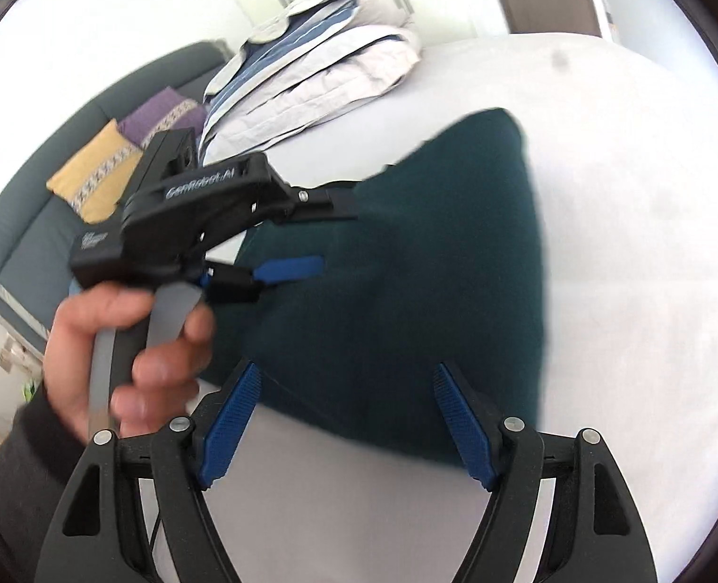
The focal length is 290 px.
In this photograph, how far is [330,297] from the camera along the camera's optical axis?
0.670ft

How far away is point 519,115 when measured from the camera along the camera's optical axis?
1.049ft

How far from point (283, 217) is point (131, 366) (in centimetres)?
11.7

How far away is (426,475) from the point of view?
0.464 ft

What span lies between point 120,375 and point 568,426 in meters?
0.24

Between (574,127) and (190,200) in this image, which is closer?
(190,200)

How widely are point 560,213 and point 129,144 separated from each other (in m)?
1.57

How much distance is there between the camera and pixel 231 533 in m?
0.15

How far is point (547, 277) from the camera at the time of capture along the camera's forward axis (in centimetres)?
18.4

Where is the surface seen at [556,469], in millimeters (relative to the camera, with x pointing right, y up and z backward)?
(58, -51, -59)

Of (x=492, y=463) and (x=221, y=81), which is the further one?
(x=221, y=81)

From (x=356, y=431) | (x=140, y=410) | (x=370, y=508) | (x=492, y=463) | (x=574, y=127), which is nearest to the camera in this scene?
(x=492, y=463)

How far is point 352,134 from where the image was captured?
1.597 ft

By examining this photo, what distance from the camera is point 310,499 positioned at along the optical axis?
0.506ft

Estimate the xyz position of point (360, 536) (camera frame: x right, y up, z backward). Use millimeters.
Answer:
(3, -144, -129)

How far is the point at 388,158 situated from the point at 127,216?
1.128 feet

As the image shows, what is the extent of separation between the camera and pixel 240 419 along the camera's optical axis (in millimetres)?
88
